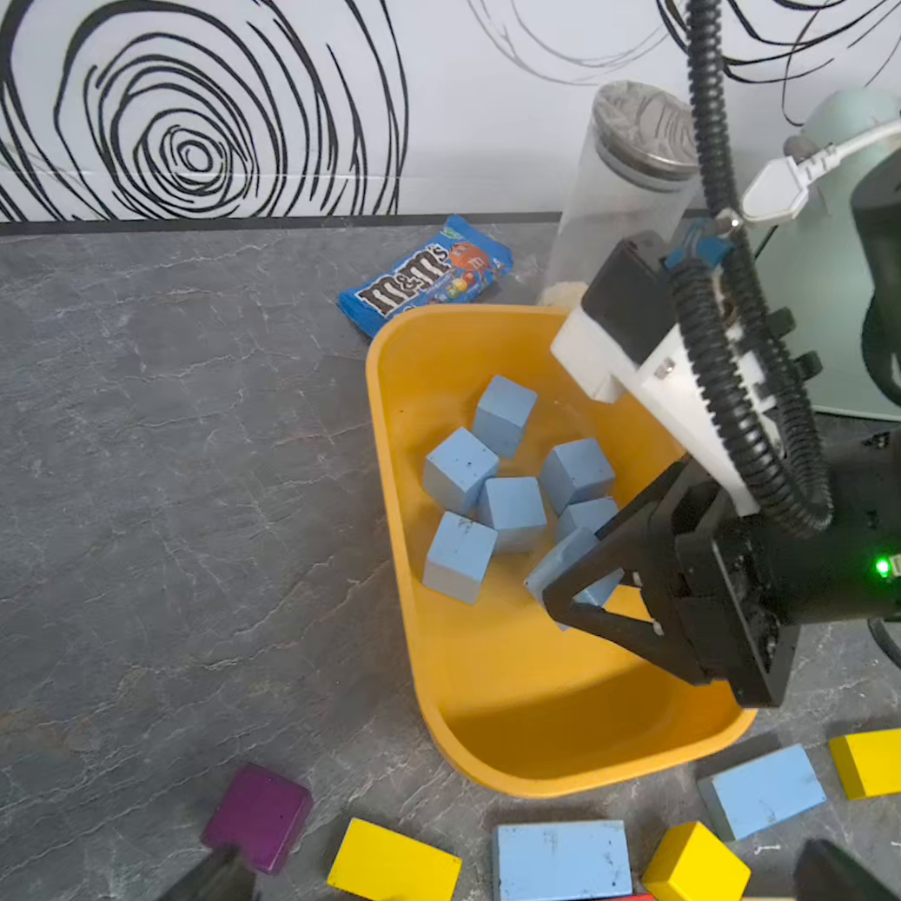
Q: Reading the camera's view from left to right, is the gripper reached after the blue candy packet located at (461, 261)?
A: yes
Q: Using the usual image convention with the origin at the top-left corner, which has a smaller row index: the light-blue block located at (559, 862) or the blue candy packet located at (461, 261)?
A: the blue candy packet
Q: In a depth image where larger numbers mean farther from the camera, which would have the larger value, the blue candy packet located at (461, 261) or the light-blue block located at (559, 862)?
A: the blue candy packet
